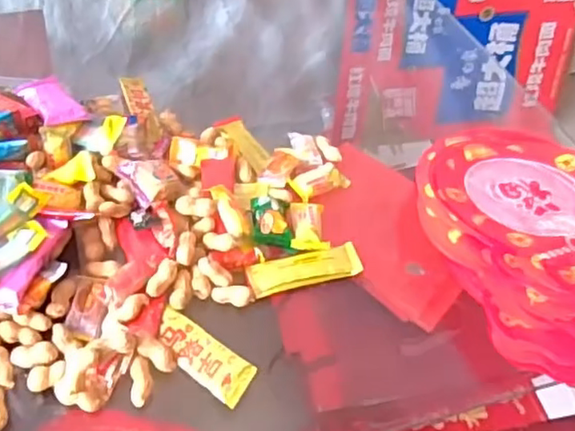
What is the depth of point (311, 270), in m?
0.535
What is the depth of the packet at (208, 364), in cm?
46.7
